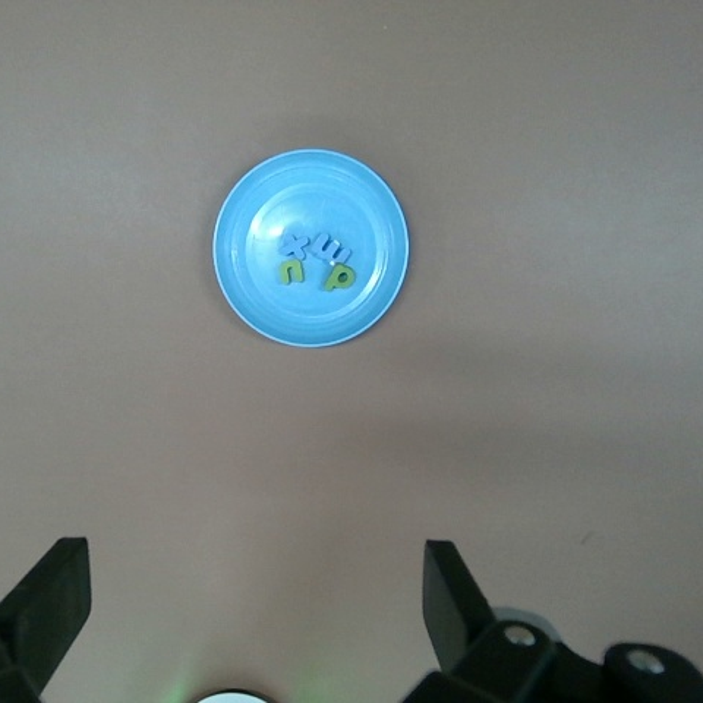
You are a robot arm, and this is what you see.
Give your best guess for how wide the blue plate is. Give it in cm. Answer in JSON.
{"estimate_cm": 19.8}
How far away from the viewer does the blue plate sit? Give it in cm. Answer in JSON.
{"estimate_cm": 59.5}
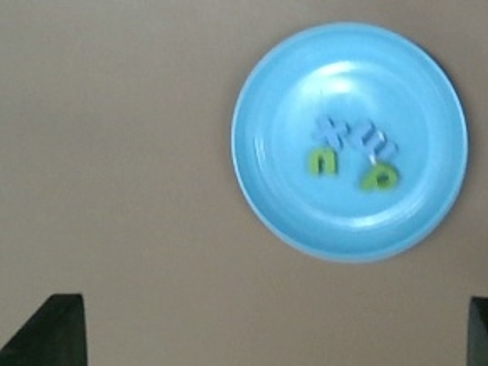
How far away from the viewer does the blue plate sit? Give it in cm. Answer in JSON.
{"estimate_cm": 56.3}
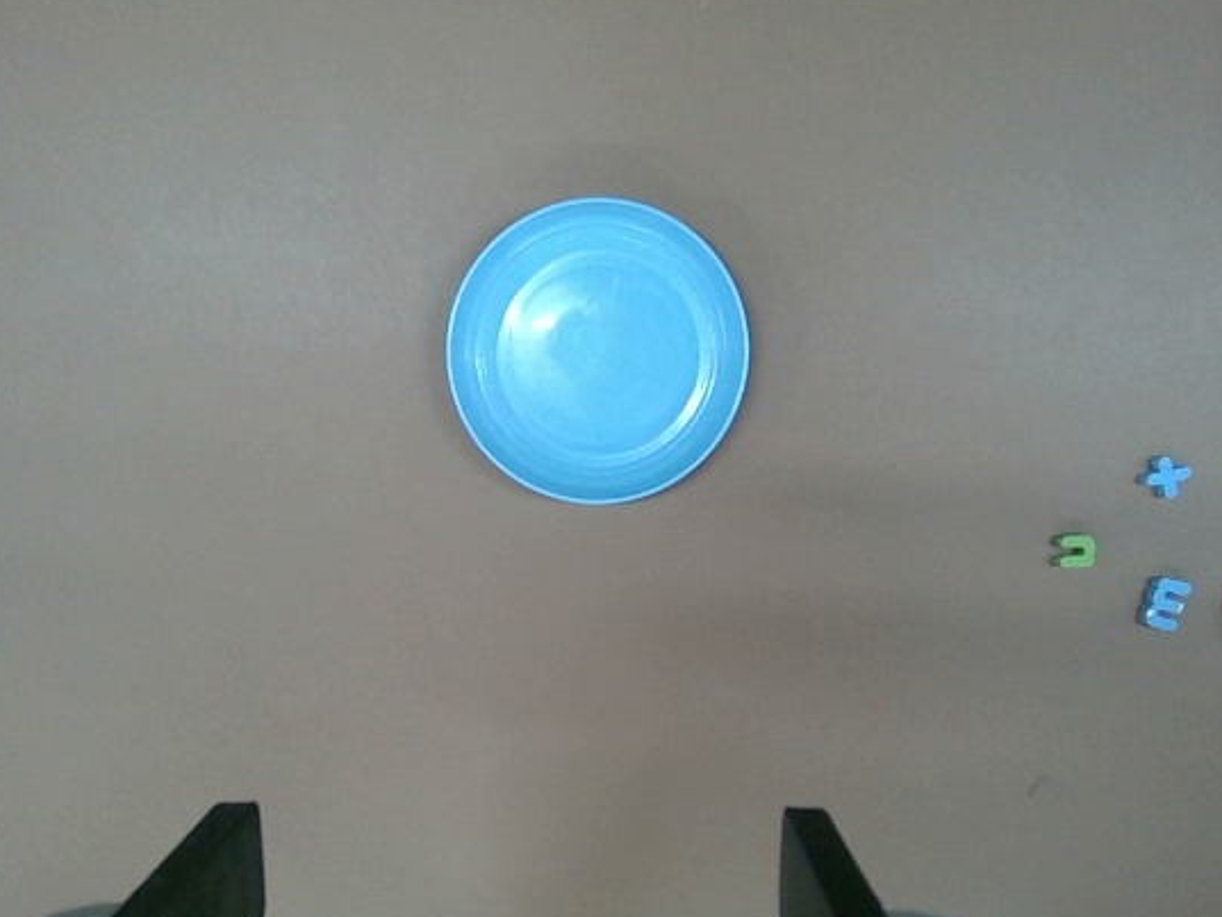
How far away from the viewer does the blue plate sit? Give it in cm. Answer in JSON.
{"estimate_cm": 59.8}
